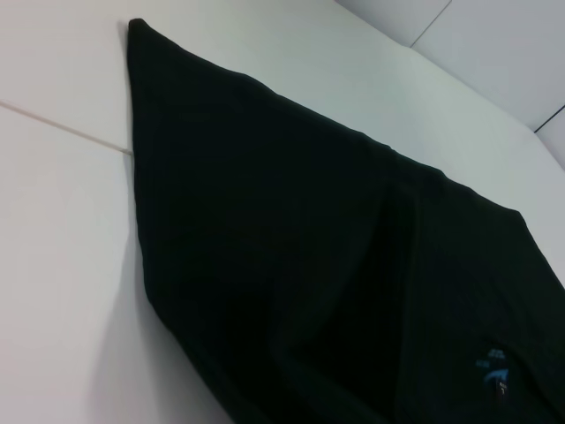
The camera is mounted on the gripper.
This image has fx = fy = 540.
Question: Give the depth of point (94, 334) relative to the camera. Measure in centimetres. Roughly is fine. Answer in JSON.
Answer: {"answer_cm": 23}

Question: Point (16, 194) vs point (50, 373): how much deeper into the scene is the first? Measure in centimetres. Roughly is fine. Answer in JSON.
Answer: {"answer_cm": 4}

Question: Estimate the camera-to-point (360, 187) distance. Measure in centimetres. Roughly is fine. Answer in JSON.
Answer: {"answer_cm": 45}

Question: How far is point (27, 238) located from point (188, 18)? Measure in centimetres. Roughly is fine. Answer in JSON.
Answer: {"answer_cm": 31}

